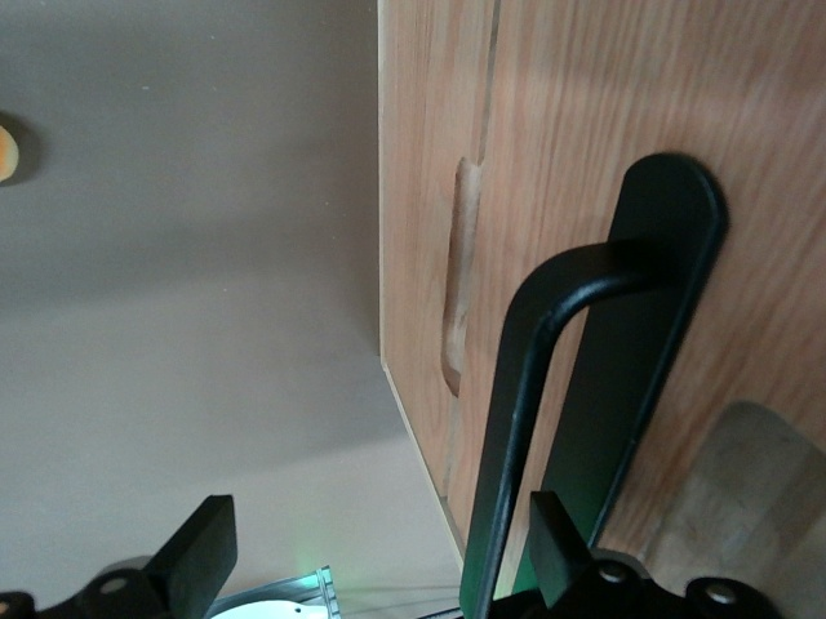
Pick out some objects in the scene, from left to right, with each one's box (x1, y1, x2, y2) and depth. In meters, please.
wooden cabinet: [379, 0, 826, 558], 0.145 m
black door handle: [459, 153, 728, 619], 0.109 m

